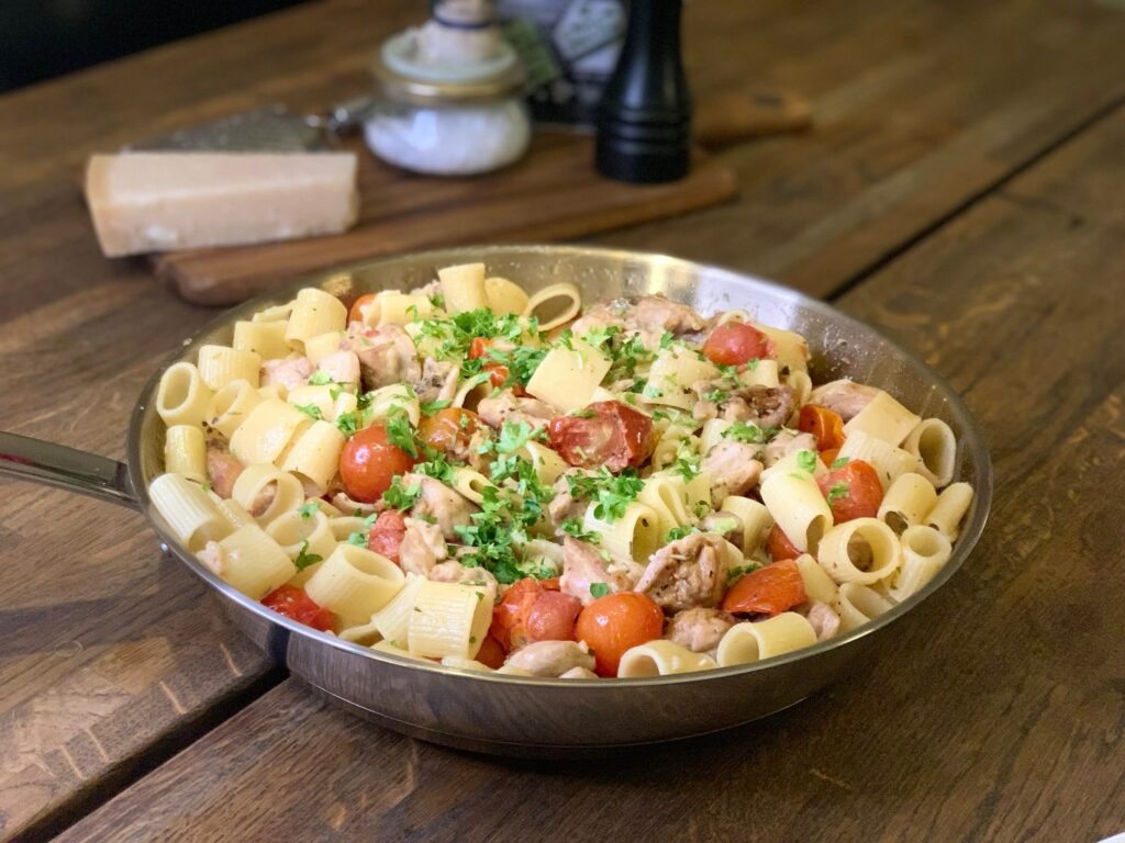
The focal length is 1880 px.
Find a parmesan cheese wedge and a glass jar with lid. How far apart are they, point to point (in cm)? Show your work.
Parmesan cheese wedge: at (216, 199), depth: about 90.1 cm
Glass jar with lid: at (449, 101), depth: about 96.7 cm
Difference in the image plane: about 12.3 cm
Depth difference = 96.7 - 90.1 = 6.6 cm
Distance = sqrt(difference in the image plane^2 + depth difference^2) = sqrt(12.3^2 + 6.6^2) = 14.0 cm
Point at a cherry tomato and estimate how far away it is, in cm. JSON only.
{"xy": [603, 436], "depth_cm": 71.0}
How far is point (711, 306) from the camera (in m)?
0.799
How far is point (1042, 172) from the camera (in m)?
1.050
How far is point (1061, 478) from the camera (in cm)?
78.0
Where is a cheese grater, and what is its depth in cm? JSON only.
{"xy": [264, 131], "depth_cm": 96.6}
